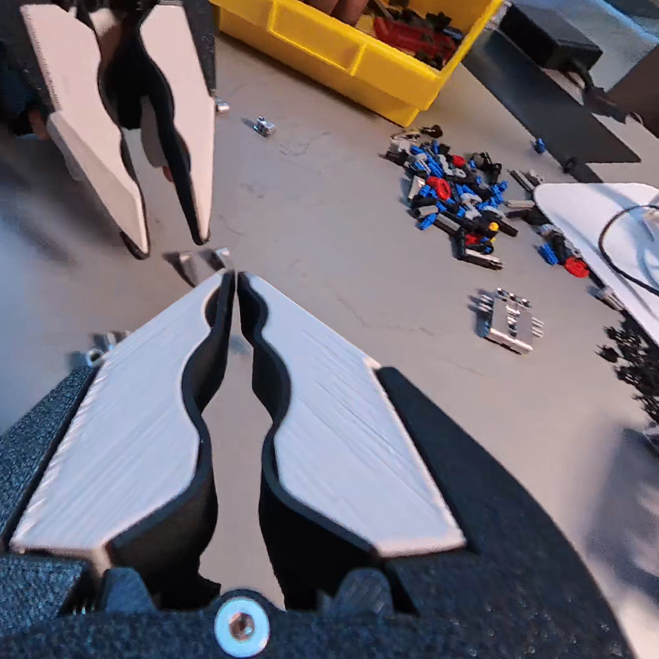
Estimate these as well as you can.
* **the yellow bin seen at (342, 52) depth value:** 36 cm
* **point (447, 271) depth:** 31 cm
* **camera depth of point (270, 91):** 37 cm
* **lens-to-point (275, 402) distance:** 10 cm
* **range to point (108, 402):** 8 cm
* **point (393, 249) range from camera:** 31 cm
